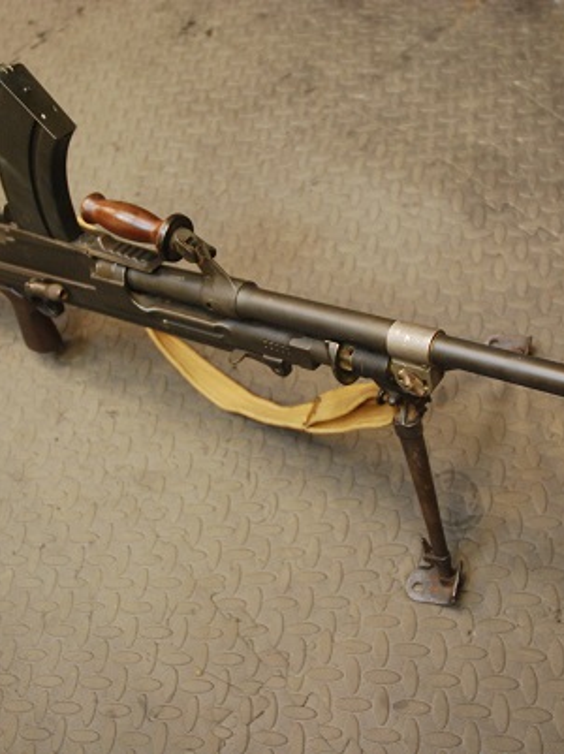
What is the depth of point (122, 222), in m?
0.827
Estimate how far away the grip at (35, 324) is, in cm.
108.4
